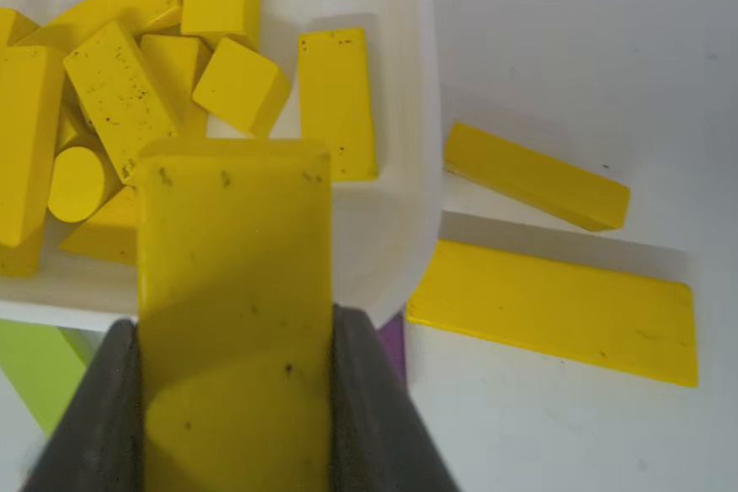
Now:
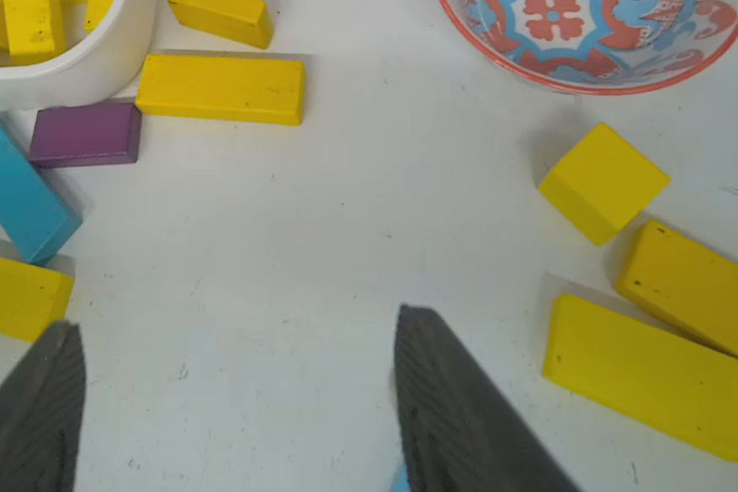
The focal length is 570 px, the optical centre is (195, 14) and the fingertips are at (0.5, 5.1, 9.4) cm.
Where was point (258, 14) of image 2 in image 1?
[618, 212]
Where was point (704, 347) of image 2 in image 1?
out of view
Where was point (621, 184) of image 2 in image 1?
out of view
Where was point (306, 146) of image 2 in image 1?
[707, 419]
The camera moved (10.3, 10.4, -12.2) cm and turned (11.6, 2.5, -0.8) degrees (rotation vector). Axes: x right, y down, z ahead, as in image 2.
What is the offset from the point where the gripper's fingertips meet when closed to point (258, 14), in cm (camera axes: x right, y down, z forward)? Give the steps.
Match in image 1: (618, 212)
Lens distortion: small
Corrected for the turn = (618, 212) rotated by (-11.6, -2.5, 0.8) degrees = (616, 350)
Disparity in x = 616 - 258 = 358 px
Pixels from centre = 616 - 195 = 421 px
Depth = (focal length * move right - pixels from centre * move ahead) / disparity = (570 * 10.3 - 421 * (-12.2)) / 358 = (5871 - (-5136.2)) / 358 = 11007.2 / 358 = 30.7 cm
Right of the camera = (x - centre x) * depth / focal length = (258 - 195) * 30.7 / 570 = 3.4 cm
Down from the camera = (y - centre y) * depth / focal length = (14 - 14) * 30.7 / 570 = 0.0 cm
Offset = (right, down, depth) - fingertips = (3.4, 0.0, 30.7) - (0.5, 5.1, 9.4) = (2.9, -5.1, 21.3) cm
If I closed now, would that point be between the fingertips? no
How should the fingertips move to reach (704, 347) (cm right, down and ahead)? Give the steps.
Match in image 1: out of view, so can't triangulate
Depth by eye ≈ 20.6 cm
Right of the camera ≈ 18.4 cm
Down from the camera ≈ 11.3 cm
Offset = (right, down, depth) - fingertips = (18.4, 11.3, 20.6) - (0.5, 5.1, 9.4) = (17.9, 6.2, 11.2) cm
If I closed now, would that point be between the fingertips? no
